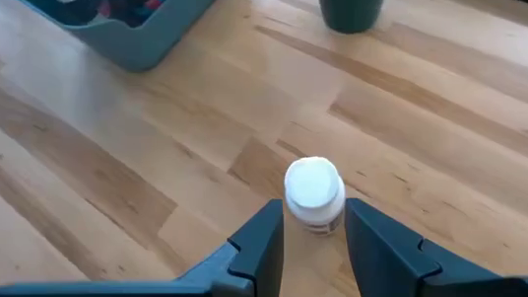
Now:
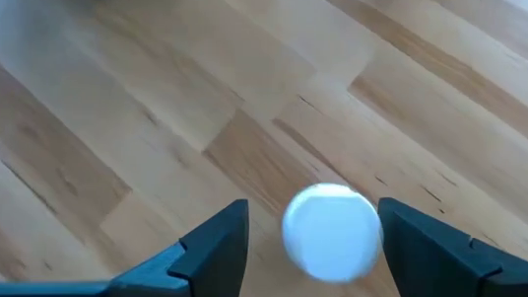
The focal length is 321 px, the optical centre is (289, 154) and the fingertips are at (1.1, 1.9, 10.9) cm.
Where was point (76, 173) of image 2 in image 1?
[136, 198]
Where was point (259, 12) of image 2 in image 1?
[256, 67]
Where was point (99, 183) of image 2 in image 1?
[153, 203]
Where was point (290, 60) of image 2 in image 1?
[283, 98]
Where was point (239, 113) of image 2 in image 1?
[252, 140]
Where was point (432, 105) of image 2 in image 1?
[392, 114]
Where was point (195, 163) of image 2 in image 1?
[223, 179]
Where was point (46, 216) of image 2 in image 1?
[118, 233]
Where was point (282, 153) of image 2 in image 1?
[285, 164]
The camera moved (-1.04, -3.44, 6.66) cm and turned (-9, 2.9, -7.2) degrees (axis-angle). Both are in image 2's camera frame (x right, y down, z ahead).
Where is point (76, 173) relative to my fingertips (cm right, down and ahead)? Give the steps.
In image 1: (136, 198)
Lens distortion: small
Corrected for the turn = (136, 198) rotated by (9, -2.9, 7.2) degrees = (115, 127)
Shift in y = 127 - 173 = -46 px
Pixels from centre = 127 - 154 = -27 px
Depth = (focal length * move down - pixels from centre * move ahead) / shift = (321 * (-3.44) - (-27) * 6.66) / (-46) = (-1104.24 - (-179.82)) / (-46) = -924.42 / (-46) = 20.1 cm
Right of the camera: about -13.6 cm
Down from the camera: about 1.2 cm
Offset = (right, down, depth) - fingertips = (-13.6, 1.2, 20.1) - (1.1, 1.9, 10.9) = (-14.7, -0.7, 9.2) cm
Would closing now pinch that exact spot? no
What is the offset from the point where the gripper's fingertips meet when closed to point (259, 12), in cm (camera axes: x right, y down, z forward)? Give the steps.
In image 1: (256, 67)
Lens distortion: small
Corrected for the turn = (256, 67) rotated by (9, -2.9, 7.2) degrees = (252, 5)
Shift in x = 252 - 259 = -7 px, too small to triangulate
Depth: about 22.0 cm
Right of the camera = (x - centre x) * depth / focal length = (259 - 289) * 22.0 / 321 = -2.1 cm
Down from the camera = (y - centre y) * depth / focal length = (12 - 154) * 22.0 / 321 = -9.7 cm
Offset = (right, down, depth) - fingertips = (-2.1, -9.7, 22.0) - (1.1, 1.9, 10.9) = (-3.2, -11.6, 11.1) cm
Would closing now pinch that exact spot? no
